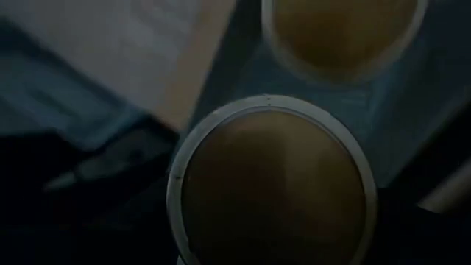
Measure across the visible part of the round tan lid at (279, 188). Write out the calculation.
Actual size ≈ 5.5 cm
Endpoints: (182, 188), (362, 188)
Size in the image = 362 − 182 = 180 px
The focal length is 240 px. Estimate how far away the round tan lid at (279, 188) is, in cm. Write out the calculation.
Distance = focal length × actual size ÷ size in the image = 240 × 5.5 ÷ 180 = 7.3 cm
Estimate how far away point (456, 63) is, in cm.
17.8
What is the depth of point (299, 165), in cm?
7.4
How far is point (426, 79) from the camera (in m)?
0.18
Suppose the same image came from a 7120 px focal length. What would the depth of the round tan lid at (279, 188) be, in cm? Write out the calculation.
Distance = focal length × actual size ÷ size in the image = 7120 × 5.5 ÷ 180 = 217.6 cm
